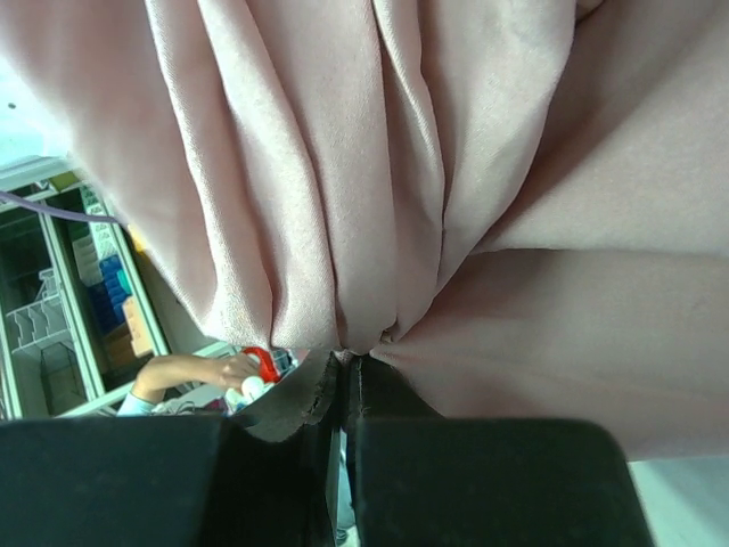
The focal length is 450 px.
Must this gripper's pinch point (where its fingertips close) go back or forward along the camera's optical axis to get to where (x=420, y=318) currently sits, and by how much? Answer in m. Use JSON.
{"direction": "back", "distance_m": 0.038}

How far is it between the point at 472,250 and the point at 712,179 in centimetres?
4.6

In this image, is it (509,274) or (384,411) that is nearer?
(384,411)

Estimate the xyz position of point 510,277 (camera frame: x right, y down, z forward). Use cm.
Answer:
(3.3, 0.0, 10.5)

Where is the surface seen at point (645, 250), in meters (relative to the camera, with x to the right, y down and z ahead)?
(0.047, -0.005, 0.076)

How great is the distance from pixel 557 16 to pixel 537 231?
0.040 meters

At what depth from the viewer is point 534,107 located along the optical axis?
6.8 centimetres

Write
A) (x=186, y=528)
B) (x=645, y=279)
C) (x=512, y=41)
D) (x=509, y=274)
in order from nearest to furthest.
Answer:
1. (x=186, y=528)
2. (x=512, y=41)
3. (x=645, y=279)
4. (x=509, y=274)

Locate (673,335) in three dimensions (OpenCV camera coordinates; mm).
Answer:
(56, 11, 81)

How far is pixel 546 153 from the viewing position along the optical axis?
0.277 feet

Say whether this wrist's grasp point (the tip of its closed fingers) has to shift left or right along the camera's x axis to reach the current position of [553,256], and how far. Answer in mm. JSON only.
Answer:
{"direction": "right", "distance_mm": 45}

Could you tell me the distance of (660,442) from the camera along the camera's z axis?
86 mm

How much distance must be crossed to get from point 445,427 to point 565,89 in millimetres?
69

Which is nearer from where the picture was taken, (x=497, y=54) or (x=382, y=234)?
(x=497, y=54)

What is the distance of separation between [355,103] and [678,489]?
10.8 cm

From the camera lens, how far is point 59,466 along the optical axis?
32 millimetres

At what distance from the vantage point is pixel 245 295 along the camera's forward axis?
9.5cm

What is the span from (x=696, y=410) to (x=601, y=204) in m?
0.043

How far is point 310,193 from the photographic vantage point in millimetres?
81

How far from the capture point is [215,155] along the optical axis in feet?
0.273

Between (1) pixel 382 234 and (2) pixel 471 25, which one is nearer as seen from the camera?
(2) pixel 471 25

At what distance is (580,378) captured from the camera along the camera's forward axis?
9.5cm

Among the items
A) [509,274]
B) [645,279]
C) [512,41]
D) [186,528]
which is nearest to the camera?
[186,528]

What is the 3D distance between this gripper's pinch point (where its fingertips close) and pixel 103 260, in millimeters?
2643

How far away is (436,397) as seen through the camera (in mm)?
114

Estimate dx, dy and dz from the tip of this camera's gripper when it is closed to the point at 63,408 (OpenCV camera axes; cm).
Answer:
(-147.4, 62.2, 201.9)

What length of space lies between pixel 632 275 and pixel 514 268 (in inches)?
1.01
